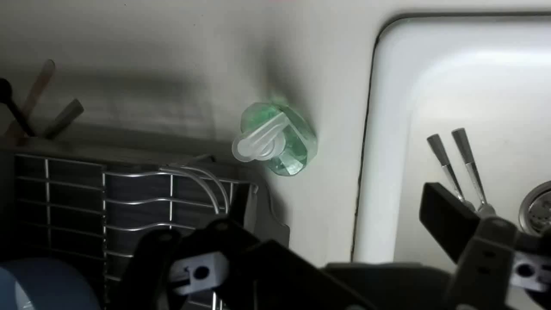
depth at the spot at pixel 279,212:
15 in
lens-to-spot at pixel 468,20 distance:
12 in
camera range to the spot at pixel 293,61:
14 in
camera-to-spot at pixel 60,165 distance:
16 in
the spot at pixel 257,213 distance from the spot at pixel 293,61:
7 in
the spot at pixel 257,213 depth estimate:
13 in
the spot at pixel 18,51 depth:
17 in
